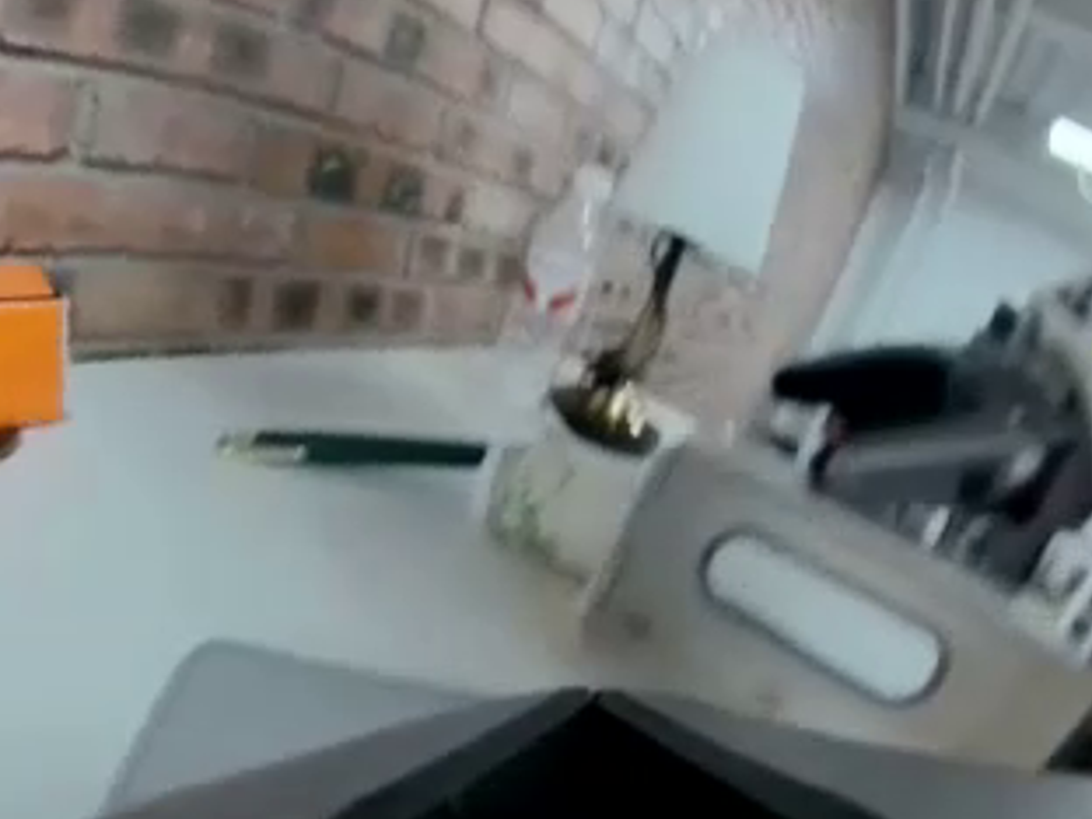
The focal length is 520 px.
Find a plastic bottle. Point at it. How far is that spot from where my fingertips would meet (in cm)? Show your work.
Where the fingertips would meet: pixel (601, 683), depth ~ 11.0 cm
Plastic bottle: pixel (565, 239), depth ~ 42.4 cm
Ahead = object depth - fingertip depth = 42.4 - 11.0 = 31.4 cm
Right of the fingertips ~ -0.8 cm
Down from the fingertips ~ -22.2 cm
Straight-line distance = sqrt(ahead**2 + right**2 + down**2) = sqrt(31.4**2 + (-0.8)**2 + (-22.2)**2) = 38.5 cm
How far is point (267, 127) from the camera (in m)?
0.327
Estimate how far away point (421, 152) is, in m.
0.451
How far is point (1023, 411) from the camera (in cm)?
18.6
